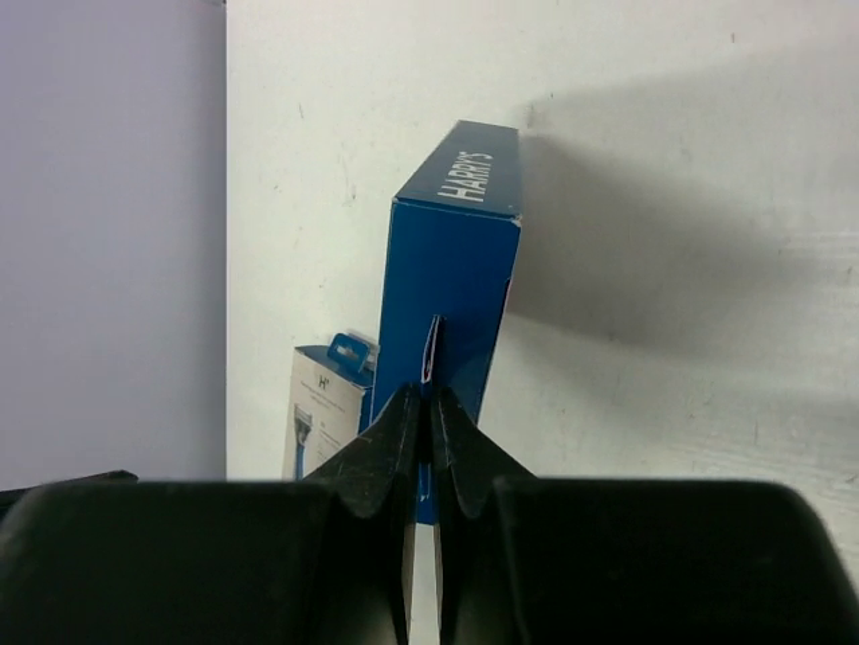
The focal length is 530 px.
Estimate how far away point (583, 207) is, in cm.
29.1
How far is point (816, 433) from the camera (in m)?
0.21
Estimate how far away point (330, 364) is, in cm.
43.8
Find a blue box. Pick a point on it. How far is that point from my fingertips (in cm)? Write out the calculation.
Where the fingertips would meet: at (416, 387), depth ~ 14.9 cm
Blue box: at (458, 208), depth ~ 13.4 cm
Forward = object depth - fingertip depth = 13.4 - 14.9 = -1.5 cm
Right of the fingertips ~ 1.1 cm
Down from the fingertips ~ -4.7 cm
Straight-line distance = sqrt(forward**2 + right**2 + down**2) = sqrt((-1.5)**2 + 1.1**2 + (-4.7)**2) = 5.1 cm
